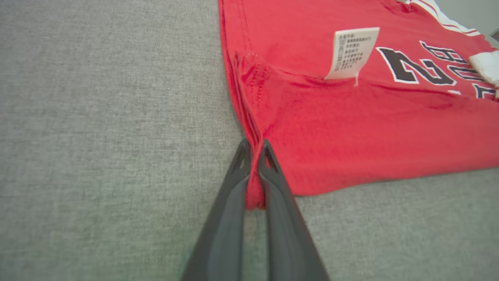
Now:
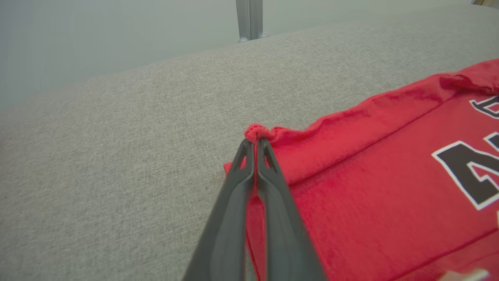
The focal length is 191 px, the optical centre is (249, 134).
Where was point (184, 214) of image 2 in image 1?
[174, 46]
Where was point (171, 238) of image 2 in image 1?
[156, 58]
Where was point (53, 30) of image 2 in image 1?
out of view
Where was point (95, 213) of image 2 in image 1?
[84, 21]
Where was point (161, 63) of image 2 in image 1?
out of view
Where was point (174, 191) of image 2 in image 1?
[168, 28]
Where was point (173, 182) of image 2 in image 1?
[170, 22]
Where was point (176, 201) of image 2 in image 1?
[169, 36]
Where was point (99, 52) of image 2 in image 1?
out of view
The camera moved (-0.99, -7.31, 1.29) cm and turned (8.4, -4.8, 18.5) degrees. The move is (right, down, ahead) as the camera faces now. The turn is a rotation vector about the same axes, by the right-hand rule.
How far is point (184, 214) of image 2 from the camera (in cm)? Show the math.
In image 1: (174, 46)
Lens distortion: small
Without the rotation = (174, 46) rotated by (-8.4, 4.8, -18.5) degrees = (177, 103)
Shift in y = 103 − 214 = -111 px
Pixels from centre = 103 − 134 = -31 px
Depth = (focal length × move down − pixels from centre × move ahead) ÷ shift = (191 × (-7.31) − (-31) × 1.29) ÷ (-111) = (-1396.21 − (-39.99)) ÷ (-111) = -1356.22 ÷ (-111) = 12.2 cm
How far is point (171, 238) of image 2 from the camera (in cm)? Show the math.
In image 1: (156, 58)
Lens distortion: small
Without the rotation = (156, 58) rotated by (-8.4, 4.8, -18.5) degrees = (164, 119)
Shift in y = 119 − 238 = -119 px
Pixels from centre = 119 − 134 = -15 px
Depth = (focal length × move down − pixels from centre × move ahead) ÷ shift = (191 × (-7.31) − (-15) × 1.29) ÷ (-119) = (-1396.21 − (-19.35)) ÷ (-119) = -1376.86 ÷ (-119) = 11.6 cm
